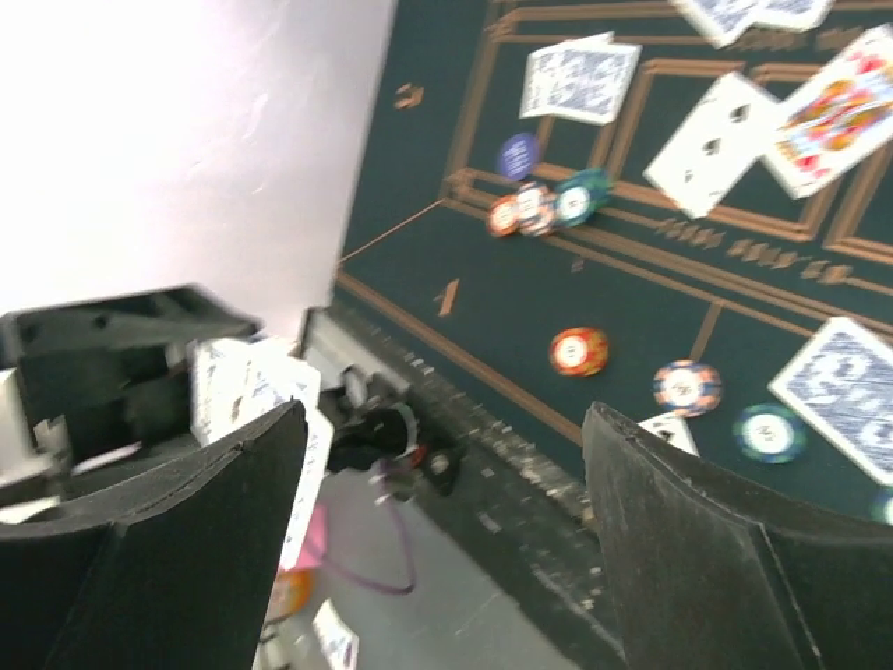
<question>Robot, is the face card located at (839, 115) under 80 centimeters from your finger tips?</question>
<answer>yep</answer>
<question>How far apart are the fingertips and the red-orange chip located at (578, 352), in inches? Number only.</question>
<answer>13.5</answer>
